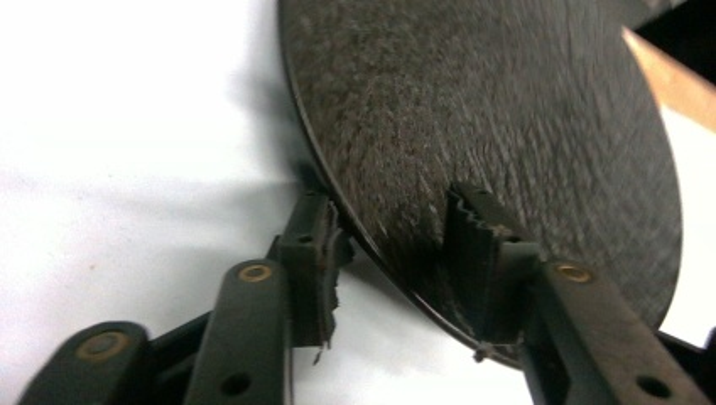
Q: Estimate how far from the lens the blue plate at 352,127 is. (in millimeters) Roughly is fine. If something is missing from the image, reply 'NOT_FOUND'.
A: NOT_FOUND
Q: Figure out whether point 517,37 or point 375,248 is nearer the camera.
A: Point 375,248 is nearer the lens.
